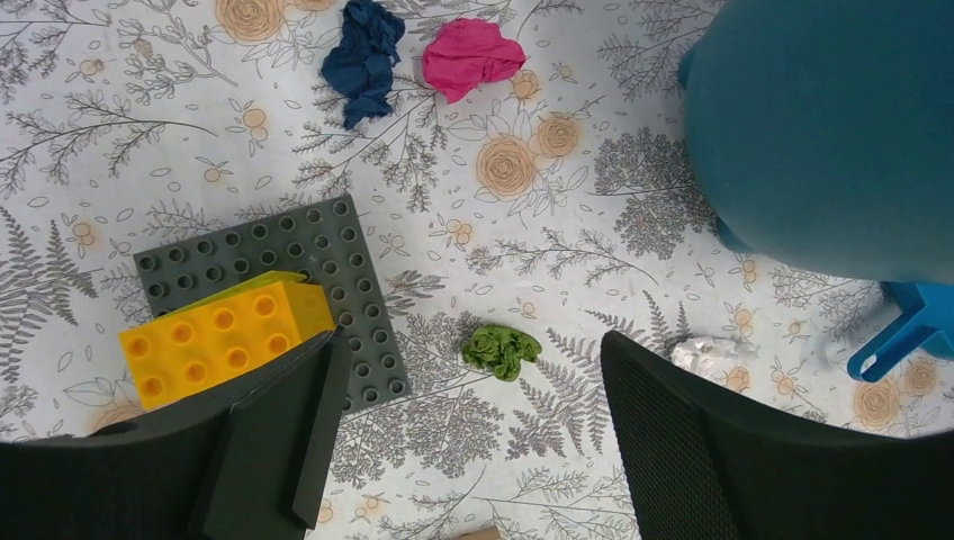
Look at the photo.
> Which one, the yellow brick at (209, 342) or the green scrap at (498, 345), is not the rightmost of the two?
the yellow brick
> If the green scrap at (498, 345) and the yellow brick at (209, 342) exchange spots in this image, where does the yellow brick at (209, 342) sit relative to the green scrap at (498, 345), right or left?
right
